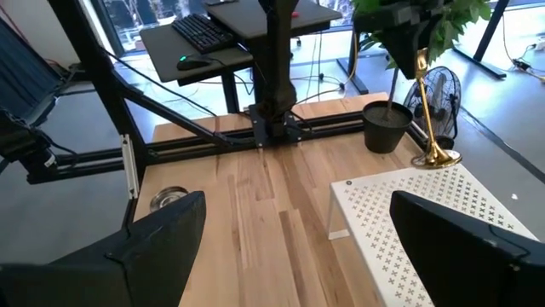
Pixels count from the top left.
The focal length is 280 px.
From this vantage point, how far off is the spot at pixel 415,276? I'd estimate 13.1 inches.
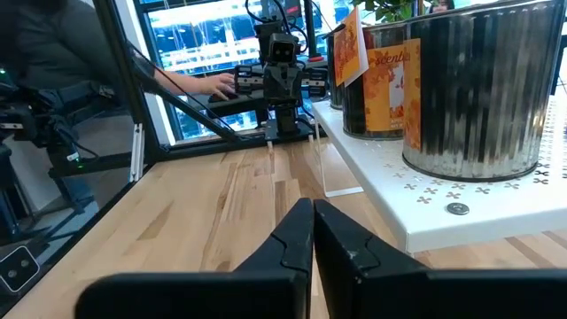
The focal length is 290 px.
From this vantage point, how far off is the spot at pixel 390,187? I'd estimate 6.9 inches.
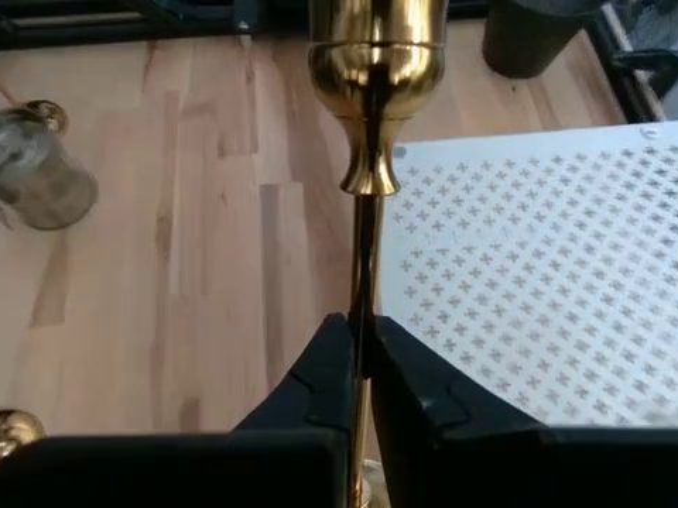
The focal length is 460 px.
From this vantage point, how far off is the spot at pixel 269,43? I'd estimate 21.9 inches.
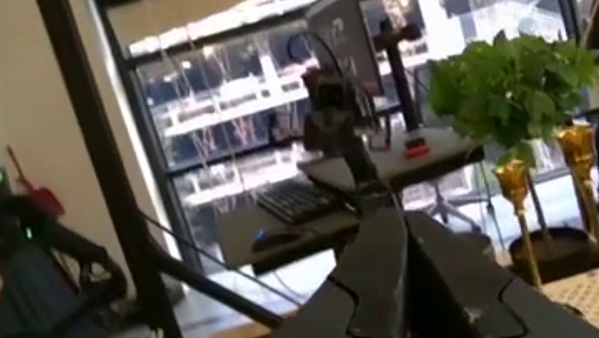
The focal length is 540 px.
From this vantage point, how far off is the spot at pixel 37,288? I'd estimate 135.3 inches.
